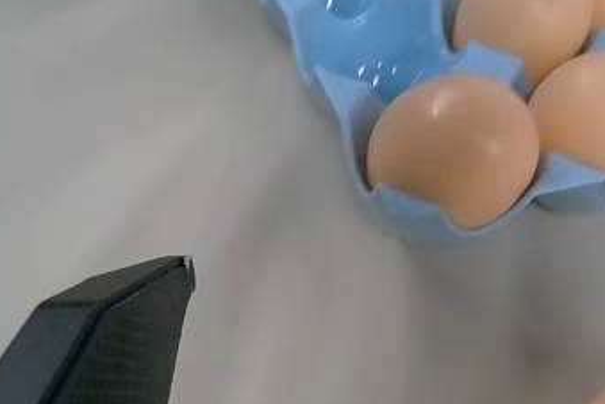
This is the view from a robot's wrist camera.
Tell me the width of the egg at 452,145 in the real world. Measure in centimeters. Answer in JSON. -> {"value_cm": 4.1}
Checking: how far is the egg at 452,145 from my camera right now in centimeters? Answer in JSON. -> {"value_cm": 17.2}
